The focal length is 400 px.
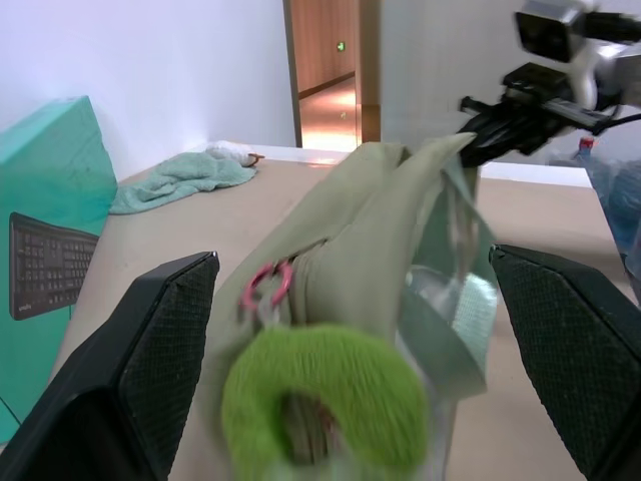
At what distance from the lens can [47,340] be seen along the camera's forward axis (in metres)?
0.35

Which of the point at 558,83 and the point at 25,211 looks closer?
the point at 558,83

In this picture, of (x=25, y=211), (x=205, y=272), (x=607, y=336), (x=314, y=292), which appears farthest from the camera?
(x=25, y=211)

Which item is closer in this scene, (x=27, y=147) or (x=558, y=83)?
(x=558, y=83)

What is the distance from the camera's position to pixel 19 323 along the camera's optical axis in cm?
31.7

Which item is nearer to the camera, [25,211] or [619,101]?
[619,101]

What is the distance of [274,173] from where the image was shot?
0.72 metres

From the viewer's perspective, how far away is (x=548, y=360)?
0.253ft

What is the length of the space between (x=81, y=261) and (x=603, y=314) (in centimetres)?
51.9

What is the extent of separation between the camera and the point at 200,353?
0.289 feet

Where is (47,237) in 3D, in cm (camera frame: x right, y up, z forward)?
(-27.7, 0.3, 39.3)

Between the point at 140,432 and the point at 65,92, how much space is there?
74.0 centimetres

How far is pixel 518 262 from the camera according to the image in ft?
0.30

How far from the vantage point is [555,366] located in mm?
75

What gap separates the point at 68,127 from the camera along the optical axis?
0.51 m

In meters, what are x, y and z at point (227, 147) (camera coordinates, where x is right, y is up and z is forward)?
(-0.173, 0.171, 0.722)

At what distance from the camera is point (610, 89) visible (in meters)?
0.29

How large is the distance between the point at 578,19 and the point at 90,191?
1.891 ft

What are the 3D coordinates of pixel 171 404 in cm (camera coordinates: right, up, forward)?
(-2.7, -3.0, 7.1)

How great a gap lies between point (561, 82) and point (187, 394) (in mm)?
322

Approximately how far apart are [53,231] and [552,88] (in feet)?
1.56

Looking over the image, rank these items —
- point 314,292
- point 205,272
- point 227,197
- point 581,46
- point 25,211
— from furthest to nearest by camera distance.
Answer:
point 227,197 > point 25,211 > point 581,46 > point 314,292 > point 205,272
